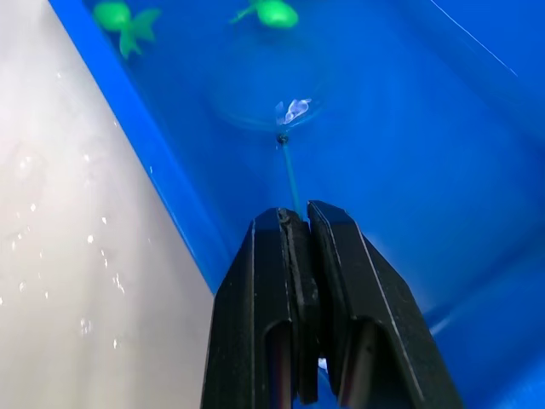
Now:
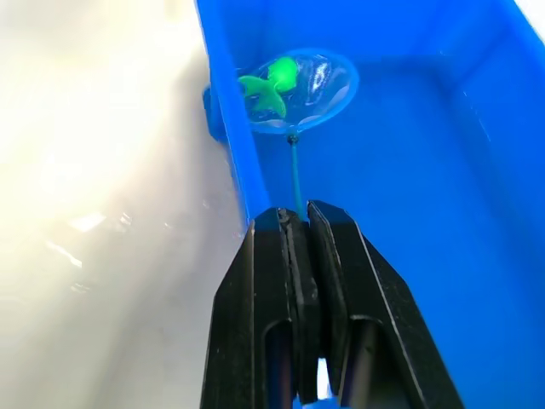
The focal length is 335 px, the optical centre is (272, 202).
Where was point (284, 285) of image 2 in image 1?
on the gripper
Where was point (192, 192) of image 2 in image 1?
[63, 104]
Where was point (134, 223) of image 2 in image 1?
[12, 150]
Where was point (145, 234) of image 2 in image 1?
[24, 156]
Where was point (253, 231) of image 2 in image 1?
on the gripper
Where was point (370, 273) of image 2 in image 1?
on the gripper
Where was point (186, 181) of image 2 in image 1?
[54, 97]
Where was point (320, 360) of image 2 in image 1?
on the gripper
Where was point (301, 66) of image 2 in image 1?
out of view
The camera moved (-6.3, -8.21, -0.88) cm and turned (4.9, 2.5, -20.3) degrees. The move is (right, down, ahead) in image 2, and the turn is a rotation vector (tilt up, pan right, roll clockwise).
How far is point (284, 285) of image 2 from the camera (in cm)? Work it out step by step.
Match in image 1: it moves with the camera, so can't triangulate
Depth: about 6.0 cm
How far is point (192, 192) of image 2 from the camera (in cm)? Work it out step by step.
Match in image 1: (63, 104)
Lens distortion: small
Without the rotation = (63, 104) rotated by (-4.9, -2.5, 20.3) degrees = (92, 64)
Parallax in y = 64 - 192 = -128 px
Pixels from centre = 64 - 202 = -138 px
Depth = (focal length * move down - pixels from centre * move ahead) / parallax = (335 * (-8.21) - (-138) * (-0.88)) / (-128) = (-2750.35 - 121.44) / (-128) = -2871.79 / (-128) = 22.4 cm
